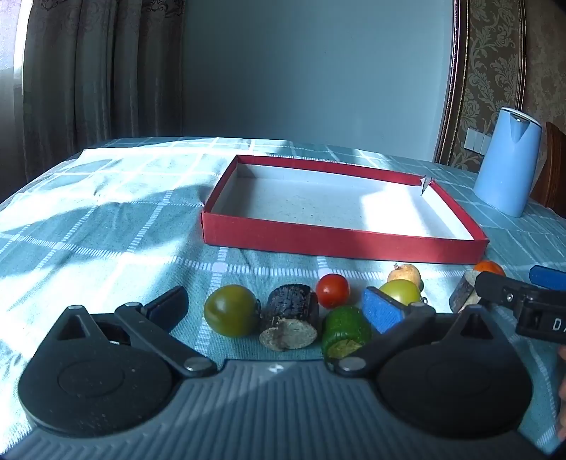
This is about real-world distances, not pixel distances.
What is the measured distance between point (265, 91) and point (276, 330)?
1140 millimetres

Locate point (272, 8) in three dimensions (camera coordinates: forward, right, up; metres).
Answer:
(0.879, -0.011, 0.956)

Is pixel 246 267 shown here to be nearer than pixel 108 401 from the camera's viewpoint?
No

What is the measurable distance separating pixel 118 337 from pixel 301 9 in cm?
125.8

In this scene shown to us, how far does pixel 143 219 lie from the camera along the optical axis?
26.9 centimetres

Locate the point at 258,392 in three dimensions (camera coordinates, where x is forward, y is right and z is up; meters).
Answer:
(0.051, -0.004, -0.038)

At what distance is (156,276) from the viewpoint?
0.642 ft

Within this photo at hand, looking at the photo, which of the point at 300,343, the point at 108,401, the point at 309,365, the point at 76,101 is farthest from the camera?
the point at 76,101

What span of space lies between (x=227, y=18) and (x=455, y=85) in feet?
3.390

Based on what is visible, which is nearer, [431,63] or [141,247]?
[141,247]

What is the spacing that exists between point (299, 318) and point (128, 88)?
102.1 centimetres

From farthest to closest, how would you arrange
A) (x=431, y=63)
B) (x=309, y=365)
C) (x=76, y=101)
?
1. (x=431, y=63)
2. (x=76, y=101)
3. (x=309, y=365)

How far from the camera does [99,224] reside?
24.8 centimetres

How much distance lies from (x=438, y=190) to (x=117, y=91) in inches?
40.83

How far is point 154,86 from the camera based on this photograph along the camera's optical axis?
3.220ft

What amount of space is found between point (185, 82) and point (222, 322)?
1.297 meters

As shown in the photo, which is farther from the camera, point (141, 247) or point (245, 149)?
point (245, 149)

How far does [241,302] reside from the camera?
15.1cm

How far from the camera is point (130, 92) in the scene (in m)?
0.795

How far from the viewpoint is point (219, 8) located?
914mm

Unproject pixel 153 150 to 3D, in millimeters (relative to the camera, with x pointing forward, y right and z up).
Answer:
(493, -253, 153)

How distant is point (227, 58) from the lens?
1.031 m

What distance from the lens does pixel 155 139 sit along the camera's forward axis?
0.582 meters
